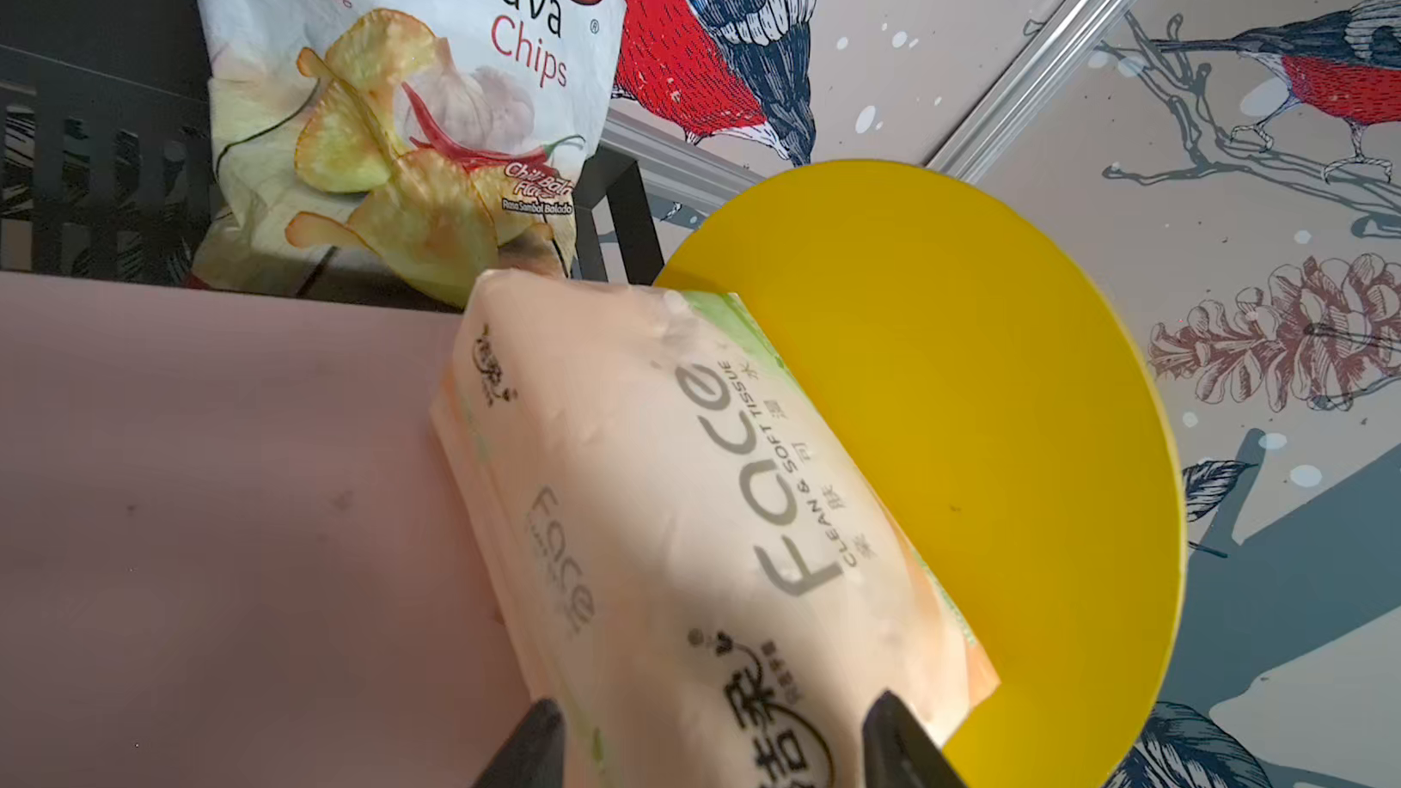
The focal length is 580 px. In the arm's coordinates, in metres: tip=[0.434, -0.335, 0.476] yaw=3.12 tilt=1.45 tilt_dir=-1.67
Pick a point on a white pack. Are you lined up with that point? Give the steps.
White pack: pixel (416, 16)
Spot straight below the gripper: (718, 717)
Offset right in the image ≈ -0.134 m
Offset up in the image ≈ 0.194 m
Image right, in the arm's axes = (cos(yaw), sin(yaw)) = (cos(3.12), sin(3.12)) = (-1.000, 0.022)
Image up, in the arm's axes = (-sin(yaw), cos(yaw)) = (-0.022, -1.000)
Move = offset right * image right + offset up * image up = -0.134 * (-1.000, 0.022) + 0.194 * (-0.022, -1.000) = (0.130, -0.197) m
Goal = tip + move = (0.434, -0.335) + (0.130, -0.197) = (0.564, -0.532) m
Length of the move = sqrt(0.130^2 + (-0.197)^2) = 0.236 m
Lined up (within 0.02 m)? 0.236 >= 0.02, so no
